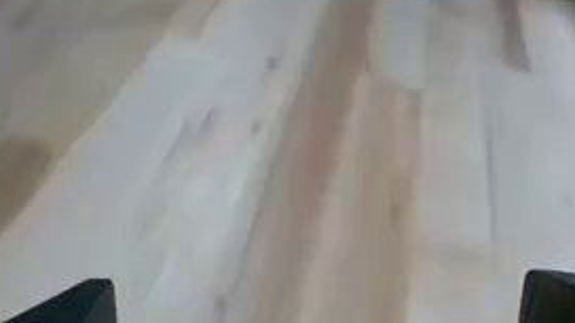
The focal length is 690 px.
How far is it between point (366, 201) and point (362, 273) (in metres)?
0.053

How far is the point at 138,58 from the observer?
0.417 metres

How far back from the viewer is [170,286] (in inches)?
11.10

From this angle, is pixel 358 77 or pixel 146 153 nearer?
pixel 146 153

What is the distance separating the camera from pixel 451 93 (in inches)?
18.92

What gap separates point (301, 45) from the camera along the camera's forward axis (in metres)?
0.483

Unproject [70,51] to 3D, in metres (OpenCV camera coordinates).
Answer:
(-0.129, -0.065, 0.403)

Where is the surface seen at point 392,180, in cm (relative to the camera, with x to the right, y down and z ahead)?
(5.7, 1.1, 38.1)

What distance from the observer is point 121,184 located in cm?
32.3

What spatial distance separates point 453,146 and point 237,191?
0.507 feet

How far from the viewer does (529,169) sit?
1.402ft

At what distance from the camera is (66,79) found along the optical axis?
1.247 feet

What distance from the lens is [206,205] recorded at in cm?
32.7

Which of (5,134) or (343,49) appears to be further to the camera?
(343,49)

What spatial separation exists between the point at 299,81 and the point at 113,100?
12.4 centimetres

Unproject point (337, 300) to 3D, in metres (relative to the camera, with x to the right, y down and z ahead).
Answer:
(0.021, 0.061, 0.299)

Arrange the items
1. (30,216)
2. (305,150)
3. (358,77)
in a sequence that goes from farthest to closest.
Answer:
(358,77) → (305,150) → (30,216)

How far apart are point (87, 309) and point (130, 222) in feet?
0.714

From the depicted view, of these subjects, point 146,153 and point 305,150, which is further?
point 305,150

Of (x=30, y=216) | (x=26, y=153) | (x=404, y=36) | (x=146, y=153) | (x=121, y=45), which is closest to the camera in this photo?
(x=30, y=216)

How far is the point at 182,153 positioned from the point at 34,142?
0.073 meters

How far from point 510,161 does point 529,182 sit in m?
0.020

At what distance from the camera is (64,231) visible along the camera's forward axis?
11.44 inches
